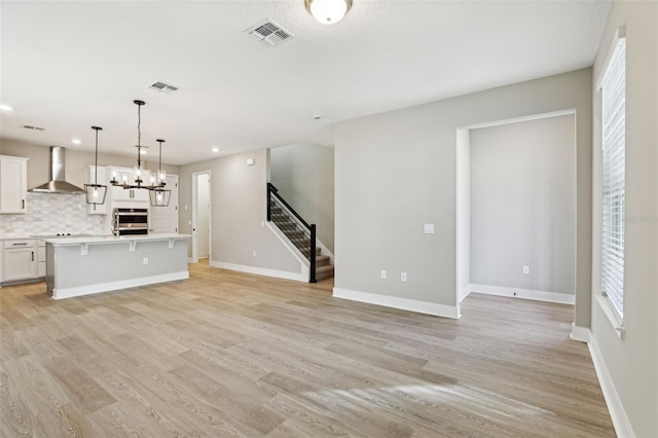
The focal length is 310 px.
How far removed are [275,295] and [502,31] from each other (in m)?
4.53

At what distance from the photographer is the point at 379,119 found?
15.1ft

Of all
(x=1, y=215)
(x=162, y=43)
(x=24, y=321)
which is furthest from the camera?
(x=1, y=215)

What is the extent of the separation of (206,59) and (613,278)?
156 inches

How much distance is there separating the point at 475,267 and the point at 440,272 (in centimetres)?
164

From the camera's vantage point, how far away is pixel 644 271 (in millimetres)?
1537

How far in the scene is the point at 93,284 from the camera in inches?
210

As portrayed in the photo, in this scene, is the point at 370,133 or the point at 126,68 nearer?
the point at 126,68

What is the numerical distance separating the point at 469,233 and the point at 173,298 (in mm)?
5082

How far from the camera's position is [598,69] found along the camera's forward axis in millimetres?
2791

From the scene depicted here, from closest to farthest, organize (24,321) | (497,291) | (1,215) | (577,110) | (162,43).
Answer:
1. (162,43)
2. (577,110)
3. (24,321)
4. (497,291)
5. (1,215)

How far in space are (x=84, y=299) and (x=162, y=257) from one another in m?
1.56

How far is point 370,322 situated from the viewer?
12.7ft

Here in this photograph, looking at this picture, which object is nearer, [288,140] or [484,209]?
[484,209]

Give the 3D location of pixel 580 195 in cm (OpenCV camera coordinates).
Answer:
(264, -24, 323)

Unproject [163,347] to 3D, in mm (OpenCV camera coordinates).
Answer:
(-1686, 1308, 3145)

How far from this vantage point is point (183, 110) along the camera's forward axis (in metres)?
4.43

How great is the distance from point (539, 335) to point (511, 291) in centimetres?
175

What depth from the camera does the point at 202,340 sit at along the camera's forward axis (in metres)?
3.31

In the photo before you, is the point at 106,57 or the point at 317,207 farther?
the point at 317,207

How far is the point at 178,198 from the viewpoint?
8977 mm

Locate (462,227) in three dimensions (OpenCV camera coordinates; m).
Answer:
(2.10, 0.14, 4.86)

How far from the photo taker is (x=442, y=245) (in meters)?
4.09
